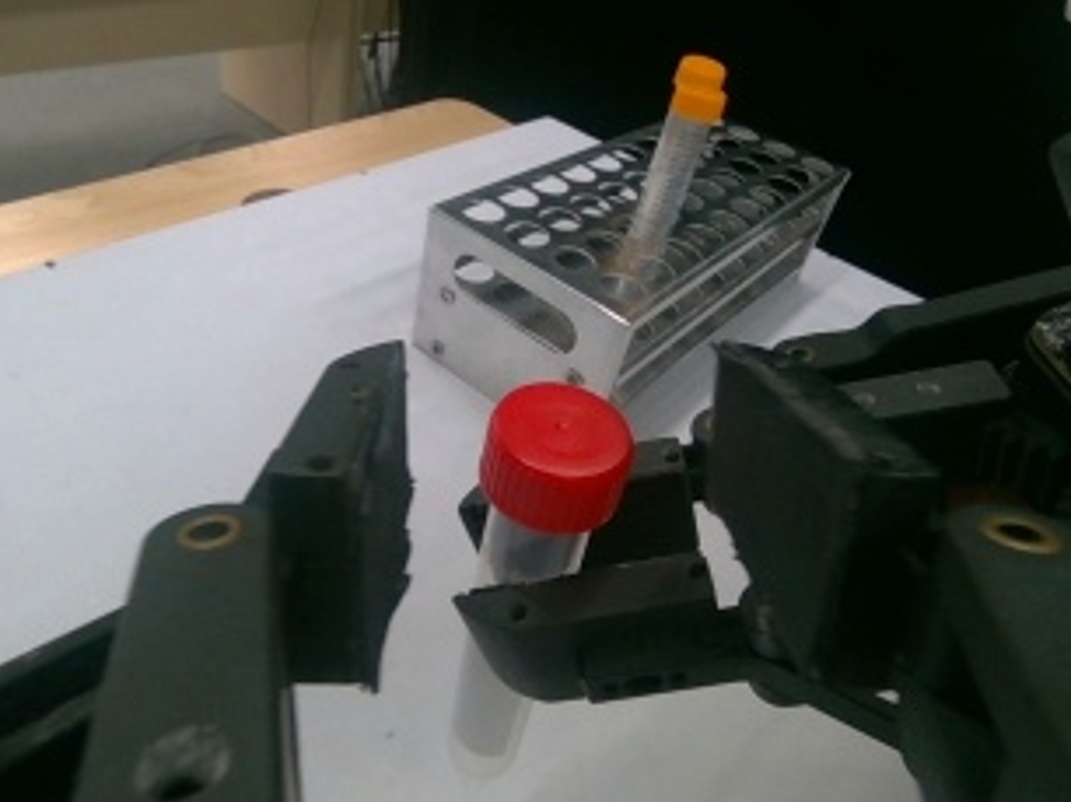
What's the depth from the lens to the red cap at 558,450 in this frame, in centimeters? 10.5 cm.
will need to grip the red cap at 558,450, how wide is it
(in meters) Approximately 0.019 m.
